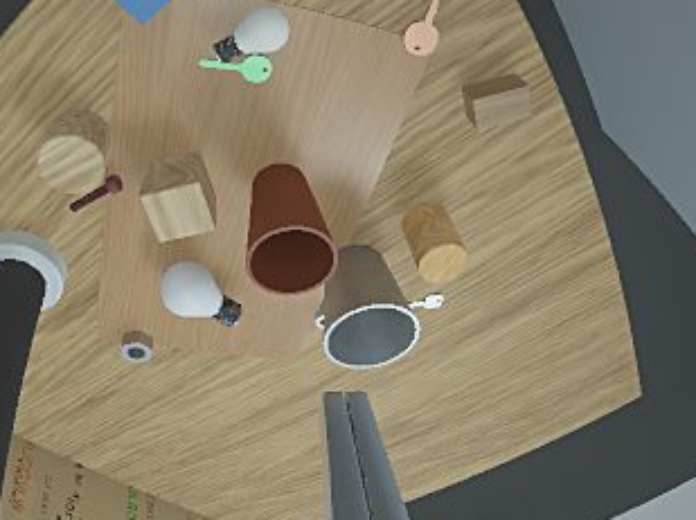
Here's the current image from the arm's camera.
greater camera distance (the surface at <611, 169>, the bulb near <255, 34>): the surface at <611, 169>
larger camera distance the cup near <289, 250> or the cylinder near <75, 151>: the cup
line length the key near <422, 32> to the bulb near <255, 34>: 124 mm
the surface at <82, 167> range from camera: 348 mm
